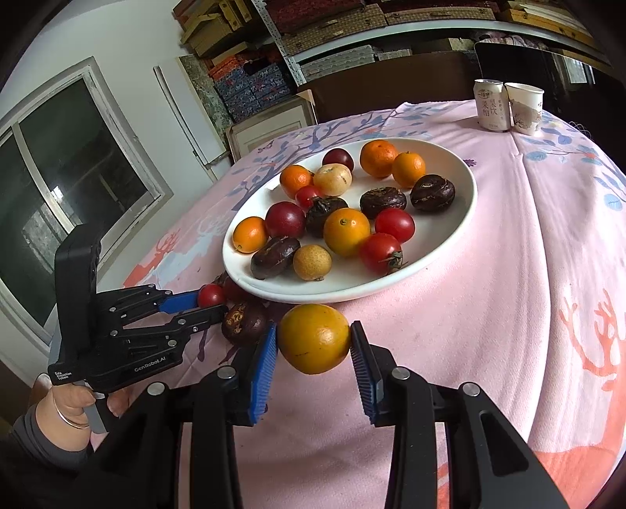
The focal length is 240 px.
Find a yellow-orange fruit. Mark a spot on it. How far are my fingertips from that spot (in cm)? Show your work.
Where the fingertips would meet: pixel (316, 333), depth ≈ 12.9 cm
Yellow-orange fruit: pixel (313, 338), depth ≈ 10.5 cm
Forward = object depth − fingertip depth = 10.5 − 12.9 = -2.4 cm
Right of the fingertips ≈ -0.1 cm
Down from the fingertips ≈ -0.4 cm
Distance = √(forward² + right² + down²) = √((-2.4)² + (-0.1)² + (-0.4)²) = 2.4 cm
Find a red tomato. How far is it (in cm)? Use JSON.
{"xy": [210, 295], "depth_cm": 21.2}
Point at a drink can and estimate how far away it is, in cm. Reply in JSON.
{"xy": [488, 104], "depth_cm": 24.7}
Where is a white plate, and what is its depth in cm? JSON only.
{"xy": [430, 235], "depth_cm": 17.6}
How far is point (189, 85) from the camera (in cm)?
107.2
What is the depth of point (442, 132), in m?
0.321
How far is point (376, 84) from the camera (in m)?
0.885
